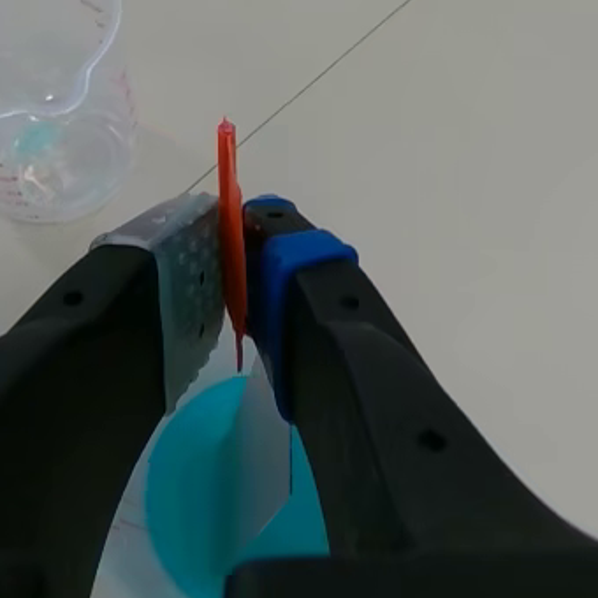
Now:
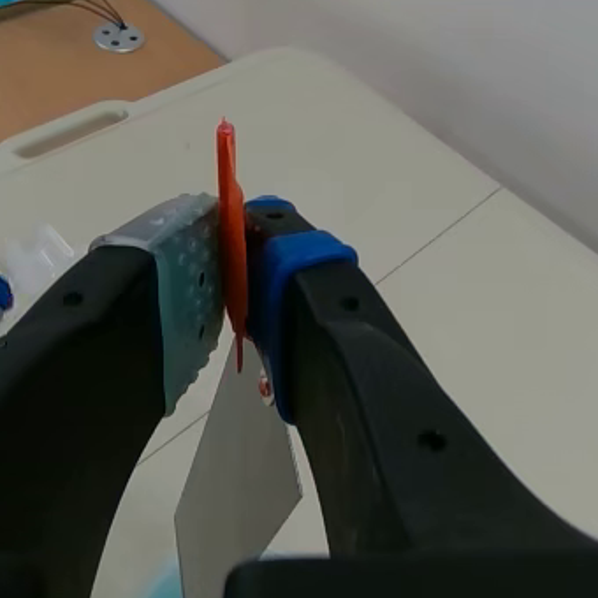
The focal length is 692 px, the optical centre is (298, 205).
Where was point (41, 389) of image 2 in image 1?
on the gripper
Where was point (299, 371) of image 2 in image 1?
on the gripper
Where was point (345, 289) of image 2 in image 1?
on the gripper
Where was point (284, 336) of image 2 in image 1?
on the gripper
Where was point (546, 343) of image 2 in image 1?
out of view
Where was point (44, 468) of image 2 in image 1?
on the gripper
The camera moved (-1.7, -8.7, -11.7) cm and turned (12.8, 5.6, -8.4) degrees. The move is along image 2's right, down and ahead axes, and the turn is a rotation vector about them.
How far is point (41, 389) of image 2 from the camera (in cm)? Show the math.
Same point in image 1: it moves with the camera, so can't triangulate
Estimated depth ~ 7.4 cm
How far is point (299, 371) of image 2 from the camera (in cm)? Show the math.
Same point in image 1: it moves with the camera, so can't triangulate
Estimated depth ~ 9.9 cm
